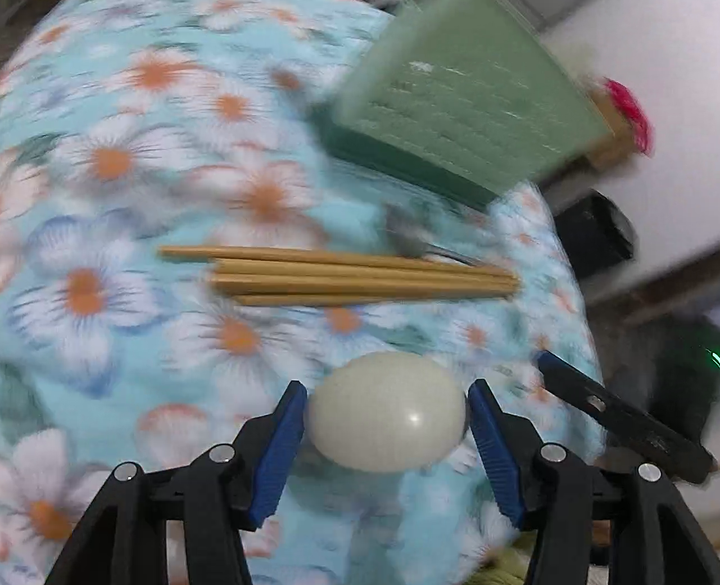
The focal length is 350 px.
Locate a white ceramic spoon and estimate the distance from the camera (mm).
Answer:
(386, 417), 98 mm

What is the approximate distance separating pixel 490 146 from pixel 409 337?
0.510 feet

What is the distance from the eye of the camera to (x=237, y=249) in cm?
13.7

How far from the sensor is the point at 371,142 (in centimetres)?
21.2

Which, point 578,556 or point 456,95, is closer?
point 578,556

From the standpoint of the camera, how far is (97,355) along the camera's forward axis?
0.092 m

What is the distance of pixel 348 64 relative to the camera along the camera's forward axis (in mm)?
254

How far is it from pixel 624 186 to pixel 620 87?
0.523 meters

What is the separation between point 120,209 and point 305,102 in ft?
0.475

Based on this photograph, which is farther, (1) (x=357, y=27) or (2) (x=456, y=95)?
(1) (x=357, y=27)

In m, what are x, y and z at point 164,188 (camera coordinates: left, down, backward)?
(0.083, -0.044, -0.125)

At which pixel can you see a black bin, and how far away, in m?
(594,231), 1.147 m

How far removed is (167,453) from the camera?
0.096m

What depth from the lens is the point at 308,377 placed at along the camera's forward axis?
141 mm

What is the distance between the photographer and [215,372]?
118 mm

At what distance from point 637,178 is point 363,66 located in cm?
180.9

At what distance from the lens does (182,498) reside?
63 mm

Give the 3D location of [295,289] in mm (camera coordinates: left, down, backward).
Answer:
(28, -1, -148)

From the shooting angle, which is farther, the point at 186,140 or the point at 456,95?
the point at 456,95
